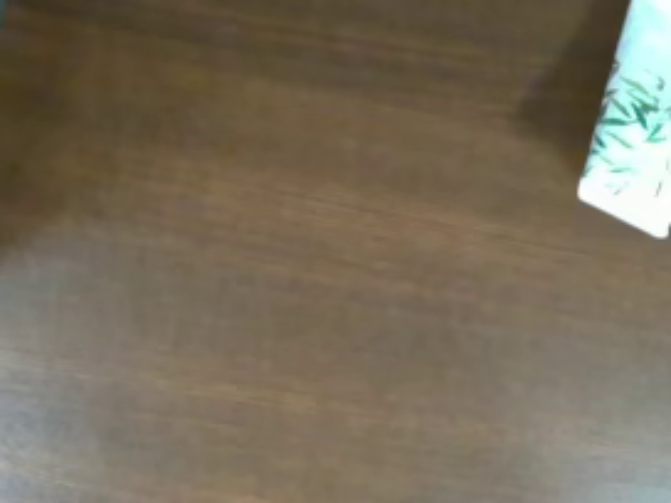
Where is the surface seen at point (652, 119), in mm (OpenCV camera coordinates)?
(152, -63, 371)

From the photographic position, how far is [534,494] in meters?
0.425

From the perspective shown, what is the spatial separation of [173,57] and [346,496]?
247 mm

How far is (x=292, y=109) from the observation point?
16.41 inches

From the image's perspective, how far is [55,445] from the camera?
1.420 feet

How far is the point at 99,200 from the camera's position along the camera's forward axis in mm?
424

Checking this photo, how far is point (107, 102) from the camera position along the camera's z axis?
42.0 cm

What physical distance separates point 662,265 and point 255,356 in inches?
8.69

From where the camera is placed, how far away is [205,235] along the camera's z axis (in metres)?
0.423

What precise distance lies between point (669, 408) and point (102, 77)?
346 mm

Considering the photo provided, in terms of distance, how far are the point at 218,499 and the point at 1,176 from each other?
20.2 cm

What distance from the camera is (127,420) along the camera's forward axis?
43.1 centimetres

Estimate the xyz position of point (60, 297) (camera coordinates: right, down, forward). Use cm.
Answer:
(-14.2, 2.3, 42.8)

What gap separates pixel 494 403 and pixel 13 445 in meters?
0.254

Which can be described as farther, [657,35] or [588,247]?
[588,247]

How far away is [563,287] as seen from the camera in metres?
0.417

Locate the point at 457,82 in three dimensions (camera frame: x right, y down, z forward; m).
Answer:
(0.064, -0.088, 0.412)

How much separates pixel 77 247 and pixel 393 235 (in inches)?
6.44

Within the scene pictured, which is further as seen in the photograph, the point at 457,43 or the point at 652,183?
the point at 457,43

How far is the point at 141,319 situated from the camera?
0.427 meters
